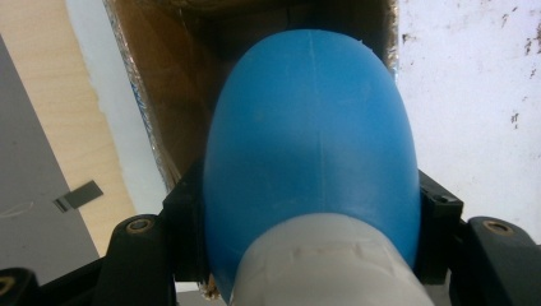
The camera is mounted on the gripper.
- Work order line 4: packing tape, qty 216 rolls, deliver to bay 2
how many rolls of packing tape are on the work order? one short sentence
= The work order lists 216 rolls of packing tape.
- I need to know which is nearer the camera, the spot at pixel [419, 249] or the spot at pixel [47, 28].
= spot at pixel [419, 249]
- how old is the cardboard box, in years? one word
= Unknown
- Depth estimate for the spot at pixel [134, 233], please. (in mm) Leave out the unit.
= 65
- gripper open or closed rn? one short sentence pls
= It's open, with the jaws spread to either side of a blue object.
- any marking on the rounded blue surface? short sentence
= A faint seam line runs lengthwise down the middle of it.
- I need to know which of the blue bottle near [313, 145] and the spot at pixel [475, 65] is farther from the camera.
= spot at pixel [475, 65]
